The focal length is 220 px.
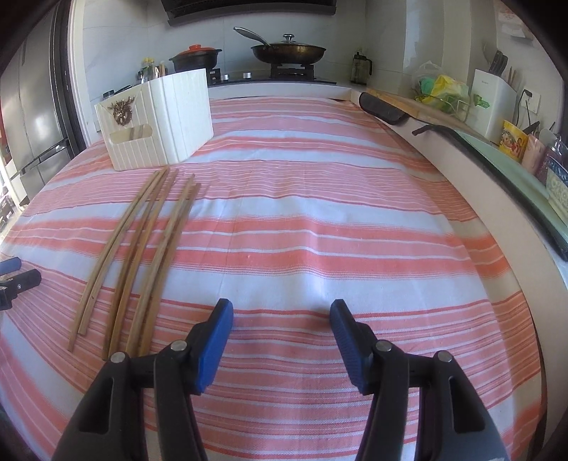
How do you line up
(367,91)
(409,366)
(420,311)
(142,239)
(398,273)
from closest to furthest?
(409,366) < (420,311) < (398,273) < (142,239) < (367,91)

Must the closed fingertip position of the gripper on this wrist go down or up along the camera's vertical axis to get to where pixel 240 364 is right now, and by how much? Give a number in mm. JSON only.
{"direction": "down", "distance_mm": 25}

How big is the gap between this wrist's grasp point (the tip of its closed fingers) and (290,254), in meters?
0.037

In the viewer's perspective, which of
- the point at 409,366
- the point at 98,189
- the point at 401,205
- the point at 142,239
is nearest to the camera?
the point at 409,366

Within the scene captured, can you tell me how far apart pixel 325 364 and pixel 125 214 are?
225 mm

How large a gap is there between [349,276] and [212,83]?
0.924 m

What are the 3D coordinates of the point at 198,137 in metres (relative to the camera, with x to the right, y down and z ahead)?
(-0.121, -0.160, 0.282)

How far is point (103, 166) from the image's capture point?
29.2 cm

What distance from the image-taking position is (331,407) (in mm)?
83

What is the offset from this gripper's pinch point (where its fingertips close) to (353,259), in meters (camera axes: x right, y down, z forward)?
(0.051, -0.027, 0.020)

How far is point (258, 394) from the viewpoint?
89 mm

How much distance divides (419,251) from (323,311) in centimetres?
10.0

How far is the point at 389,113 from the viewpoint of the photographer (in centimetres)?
34.6

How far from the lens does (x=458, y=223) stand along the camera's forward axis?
0.179m

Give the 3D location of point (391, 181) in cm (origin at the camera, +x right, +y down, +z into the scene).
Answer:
(13.1, -7.4, 22.4)

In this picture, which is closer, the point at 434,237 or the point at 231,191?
the point at 434,237

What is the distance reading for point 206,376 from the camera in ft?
0.216

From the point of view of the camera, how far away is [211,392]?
3.49 inches

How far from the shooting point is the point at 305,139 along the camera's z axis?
11.79 inches

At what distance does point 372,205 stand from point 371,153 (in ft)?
0.449

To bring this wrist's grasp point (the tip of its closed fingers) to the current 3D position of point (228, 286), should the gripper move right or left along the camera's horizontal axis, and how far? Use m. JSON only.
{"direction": "left", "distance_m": 0.034}

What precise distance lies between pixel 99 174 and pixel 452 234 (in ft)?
1.677

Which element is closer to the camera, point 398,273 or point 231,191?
point 398,273

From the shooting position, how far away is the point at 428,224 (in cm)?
17.6

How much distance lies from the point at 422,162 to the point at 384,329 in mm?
297

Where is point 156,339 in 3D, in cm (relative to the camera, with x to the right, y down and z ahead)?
(-7.4, 5.6, 10.6)

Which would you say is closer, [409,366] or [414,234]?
[409,366]
